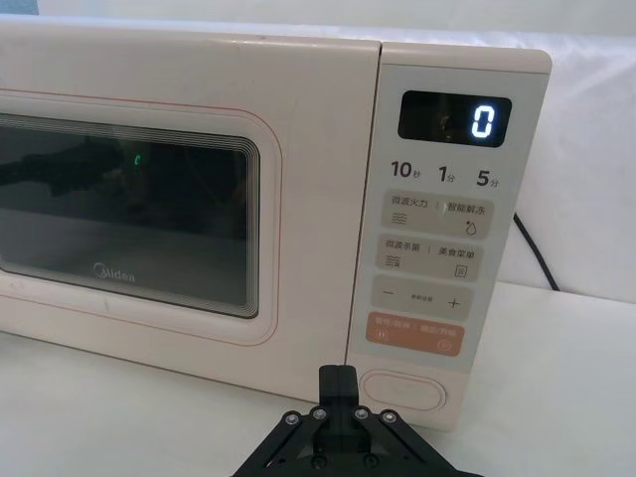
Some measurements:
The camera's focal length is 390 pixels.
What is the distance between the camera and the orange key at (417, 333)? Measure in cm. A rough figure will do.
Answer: 24 cm
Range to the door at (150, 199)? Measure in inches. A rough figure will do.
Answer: 10 in
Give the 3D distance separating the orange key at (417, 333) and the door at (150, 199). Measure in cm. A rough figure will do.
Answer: 19 cm
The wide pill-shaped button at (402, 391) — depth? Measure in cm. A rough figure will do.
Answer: 26 cm
